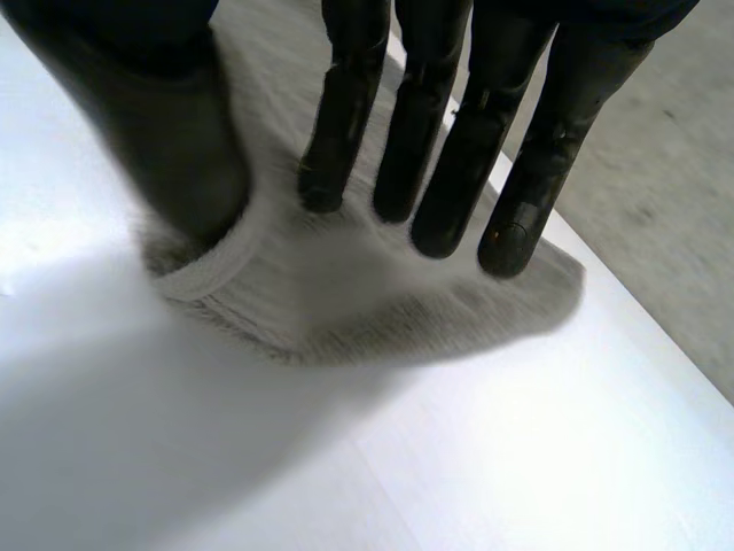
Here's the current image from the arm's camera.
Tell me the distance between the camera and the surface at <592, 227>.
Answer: I'd estimate 59.7 cm.
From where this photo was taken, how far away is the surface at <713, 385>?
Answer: It's about 53.9 cm away.
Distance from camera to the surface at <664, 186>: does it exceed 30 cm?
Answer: Yep
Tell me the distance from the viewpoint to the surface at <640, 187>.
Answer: Somewhere near 55.8 cm.
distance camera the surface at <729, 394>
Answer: About 53.1 cm.
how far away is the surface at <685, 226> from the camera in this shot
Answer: The depth is 53.6 cm.
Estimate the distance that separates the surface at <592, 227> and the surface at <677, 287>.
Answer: Straight line: 12.2 cm.
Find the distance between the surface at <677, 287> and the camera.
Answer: Depth: 54.8 cm.
